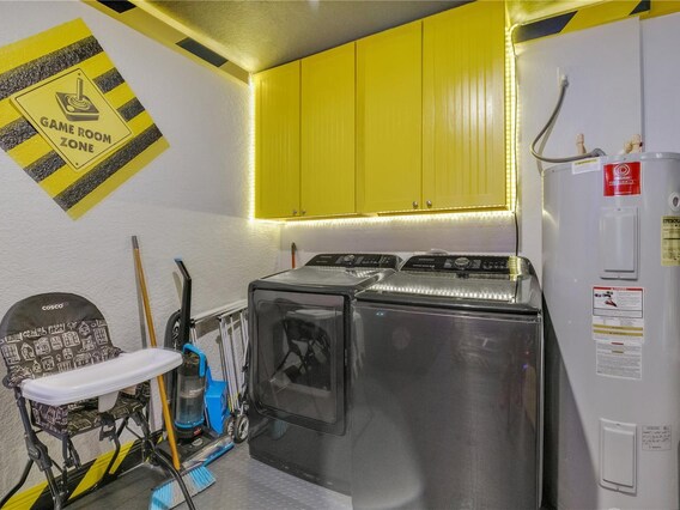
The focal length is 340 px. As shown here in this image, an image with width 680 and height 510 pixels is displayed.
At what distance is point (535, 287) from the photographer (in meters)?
1.66

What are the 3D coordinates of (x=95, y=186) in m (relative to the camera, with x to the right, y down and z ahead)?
(-1.40, -0.39, 1.95)

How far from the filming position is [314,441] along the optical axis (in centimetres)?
190

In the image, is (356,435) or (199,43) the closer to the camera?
(356,435)

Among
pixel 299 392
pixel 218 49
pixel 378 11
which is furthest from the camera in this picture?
pixel 218 49

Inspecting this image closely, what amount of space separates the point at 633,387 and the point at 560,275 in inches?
20.6

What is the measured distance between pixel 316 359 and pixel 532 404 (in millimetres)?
1045

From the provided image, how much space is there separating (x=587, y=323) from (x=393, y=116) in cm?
169

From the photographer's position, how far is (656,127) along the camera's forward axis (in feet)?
6.52

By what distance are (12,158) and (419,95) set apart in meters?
2.29

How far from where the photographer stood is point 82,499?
1797 mm

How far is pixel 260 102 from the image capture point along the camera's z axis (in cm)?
302

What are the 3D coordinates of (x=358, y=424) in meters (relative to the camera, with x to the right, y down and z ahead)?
(0.09, 0.82, 1.68)

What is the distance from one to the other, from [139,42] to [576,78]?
2.74 m

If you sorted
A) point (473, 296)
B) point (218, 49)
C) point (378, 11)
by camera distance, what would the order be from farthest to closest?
point (218, 49)
point (378, 11)
point (473, 296)

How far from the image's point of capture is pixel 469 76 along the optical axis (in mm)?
2147

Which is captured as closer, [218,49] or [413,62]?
[413,62]

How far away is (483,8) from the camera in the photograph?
2.10 metres

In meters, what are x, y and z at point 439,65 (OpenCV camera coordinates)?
(0.64, -1.22, 2.23)

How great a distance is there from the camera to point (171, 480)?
181 cm

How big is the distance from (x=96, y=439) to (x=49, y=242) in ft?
3.72

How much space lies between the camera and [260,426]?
210 cm

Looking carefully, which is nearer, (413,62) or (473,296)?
(473,296)
